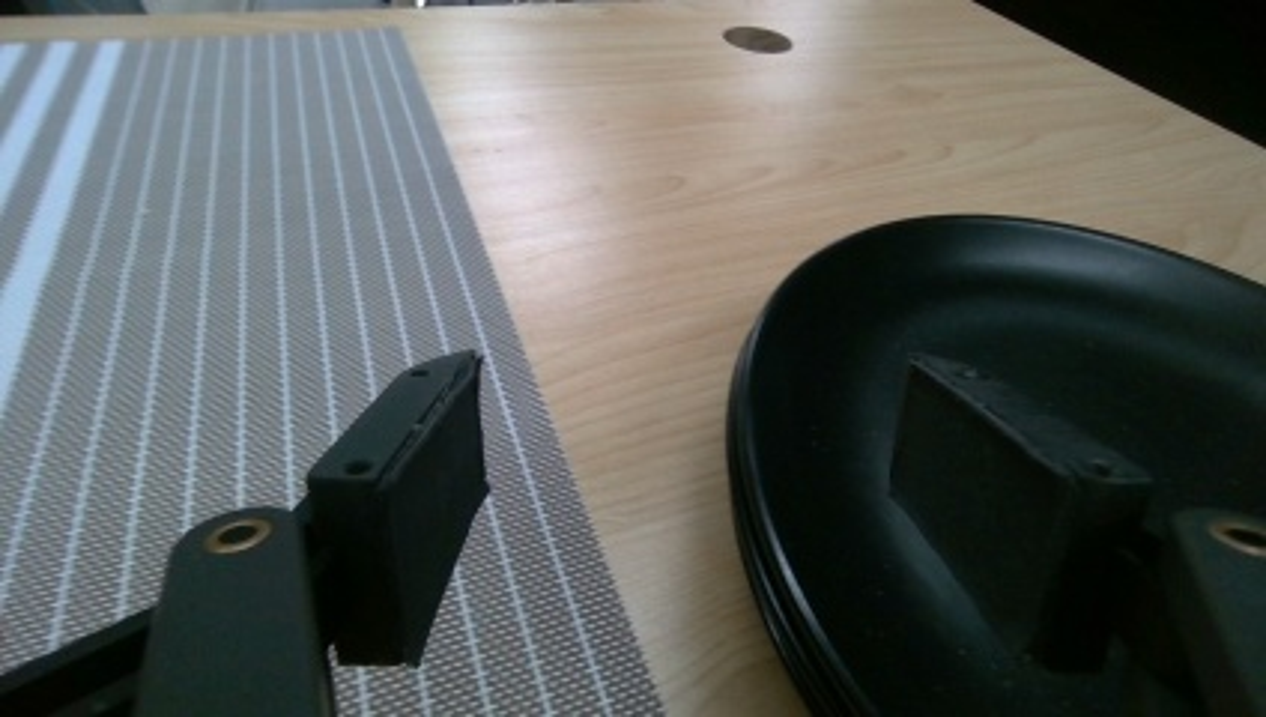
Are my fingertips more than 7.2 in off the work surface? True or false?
False
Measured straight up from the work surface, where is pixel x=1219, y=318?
About 1.5 in
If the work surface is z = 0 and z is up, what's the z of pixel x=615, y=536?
About 0.0 in
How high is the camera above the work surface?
About 6.5 in
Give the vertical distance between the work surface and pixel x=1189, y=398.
About 0.8 in
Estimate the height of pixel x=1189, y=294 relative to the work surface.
About 1.6 in
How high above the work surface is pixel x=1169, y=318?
About 1.3 in
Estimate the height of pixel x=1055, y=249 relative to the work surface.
About 1.6 in
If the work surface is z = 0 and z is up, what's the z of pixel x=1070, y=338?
About 0.9 in
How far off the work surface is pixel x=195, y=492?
About 0.0 in
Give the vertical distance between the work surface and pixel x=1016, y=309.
About 1.1 in
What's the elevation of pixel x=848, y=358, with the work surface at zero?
About 1.1 in
